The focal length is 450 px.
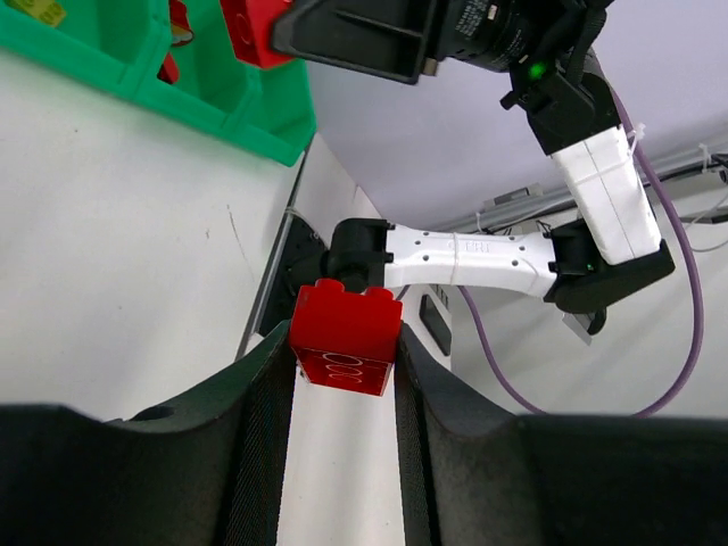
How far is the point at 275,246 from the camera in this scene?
59.4cm

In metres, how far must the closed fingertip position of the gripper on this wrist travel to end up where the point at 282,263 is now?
0.444

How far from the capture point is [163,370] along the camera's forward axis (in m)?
0.407

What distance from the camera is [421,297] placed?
990mm

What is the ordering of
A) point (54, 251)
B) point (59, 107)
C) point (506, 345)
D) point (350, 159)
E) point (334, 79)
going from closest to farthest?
point (54, 251) → point (59, 107) → point (334, 79) → point (350, 159) → point (506, 345)

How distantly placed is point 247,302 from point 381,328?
1.349ft

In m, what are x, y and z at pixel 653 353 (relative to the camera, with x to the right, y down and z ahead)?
(0.758, 0.201, 1.148)

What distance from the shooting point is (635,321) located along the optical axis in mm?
1160

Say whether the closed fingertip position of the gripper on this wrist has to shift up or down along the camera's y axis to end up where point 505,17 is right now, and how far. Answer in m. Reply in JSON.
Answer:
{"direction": "up", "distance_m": 0.180}

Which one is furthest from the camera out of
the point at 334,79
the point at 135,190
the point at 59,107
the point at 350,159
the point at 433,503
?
the point at 350,159

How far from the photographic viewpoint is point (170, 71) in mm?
455

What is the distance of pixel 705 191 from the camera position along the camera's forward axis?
73.1 centimetres

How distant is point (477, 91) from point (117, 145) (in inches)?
19.64

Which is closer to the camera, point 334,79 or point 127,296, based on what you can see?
point 127,296

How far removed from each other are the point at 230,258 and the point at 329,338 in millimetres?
417

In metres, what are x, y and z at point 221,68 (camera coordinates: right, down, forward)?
(-0.166, -0.243, 0.518)

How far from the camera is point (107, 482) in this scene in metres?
0.031

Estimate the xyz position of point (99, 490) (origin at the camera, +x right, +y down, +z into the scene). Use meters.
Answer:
(-0.018, 0.015, 0.031)

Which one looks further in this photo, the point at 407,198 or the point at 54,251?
the point at 407,198

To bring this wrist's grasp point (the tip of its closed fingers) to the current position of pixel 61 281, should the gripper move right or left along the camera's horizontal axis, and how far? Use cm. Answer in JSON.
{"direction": "left", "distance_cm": 23.2}

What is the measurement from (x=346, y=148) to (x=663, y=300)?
0.902m

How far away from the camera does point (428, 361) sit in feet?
0.368

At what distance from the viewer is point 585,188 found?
39.1 cm

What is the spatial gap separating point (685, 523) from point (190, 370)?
44.8 cm

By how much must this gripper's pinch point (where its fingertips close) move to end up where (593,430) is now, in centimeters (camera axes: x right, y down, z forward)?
(2.5, -0.5, -11.3)

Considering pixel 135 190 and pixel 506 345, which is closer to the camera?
pixel 135 190

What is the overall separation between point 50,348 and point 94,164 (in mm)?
169
